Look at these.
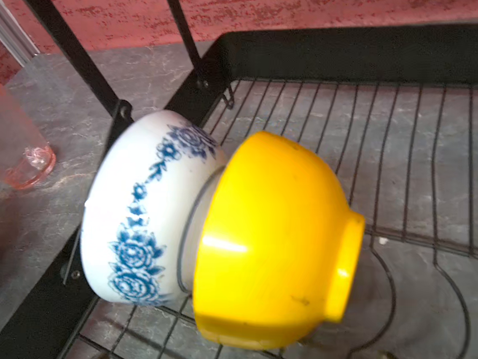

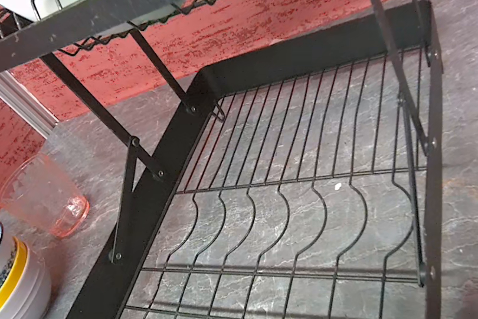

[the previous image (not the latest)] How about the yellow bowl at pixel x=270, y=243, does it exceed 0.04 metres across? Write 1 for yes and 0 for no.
1
